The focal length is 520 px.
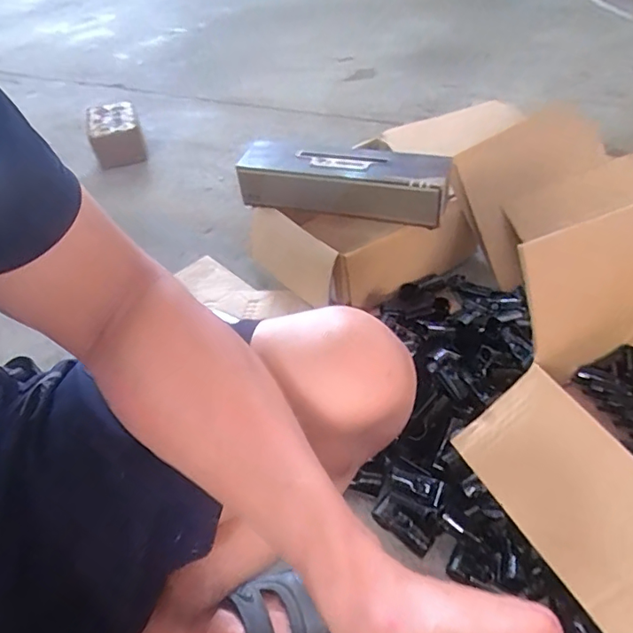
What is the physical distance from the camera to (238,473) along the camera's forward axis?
0.303m

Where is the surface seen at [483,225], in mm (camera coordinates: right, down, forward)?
(320, -174, 990)

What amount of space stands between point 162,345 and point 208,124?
1611mm

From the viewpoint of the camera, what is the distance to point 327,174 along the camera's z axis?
956mm

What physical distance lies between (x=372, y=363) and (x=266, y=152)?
788mm

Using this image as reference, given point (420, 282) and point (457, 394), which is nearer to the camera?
point (457, 394)

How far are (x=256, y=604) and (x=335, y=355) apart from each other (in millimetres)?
370

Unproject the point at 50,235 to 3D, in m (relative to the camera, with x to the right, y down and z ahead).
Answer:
(-0.162, -0.049, 0.315)

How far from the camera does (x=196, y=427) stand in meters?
0.317

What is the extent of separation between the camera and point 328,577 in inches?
10.33

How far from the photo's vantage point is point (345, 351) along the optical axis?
1.214ft

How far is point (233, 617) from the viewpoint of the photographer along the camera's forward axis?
0.563 m

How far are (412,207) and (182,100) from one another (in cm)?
137.6

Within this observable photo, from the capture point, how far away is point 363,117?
1550mm

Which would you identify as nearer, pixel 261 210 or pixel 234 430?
pixel 234 430

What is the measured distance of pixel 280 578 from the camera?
61.5 centimetres

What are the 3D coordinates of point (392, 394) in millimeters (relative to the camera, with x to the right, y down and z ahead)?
(53, 54, 362)

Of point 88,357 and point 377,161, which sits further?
point 377,161

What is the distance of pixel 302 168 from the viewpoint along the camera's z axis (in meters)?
0.982

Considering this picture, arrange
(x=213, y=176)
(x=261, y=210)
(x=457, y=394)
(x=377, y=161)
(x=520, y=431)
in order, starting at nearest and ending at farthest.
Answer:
(x=520, y=431)
(x=457, y=394)
(x=377, y=161)
(x=261, y=210)
(x=213, y=176)

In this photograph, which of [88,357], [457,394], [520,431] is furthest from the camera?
[457,394]

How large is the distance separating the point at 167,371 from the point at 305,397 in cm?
9.7

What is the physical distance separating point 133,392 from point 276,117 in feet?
4.877
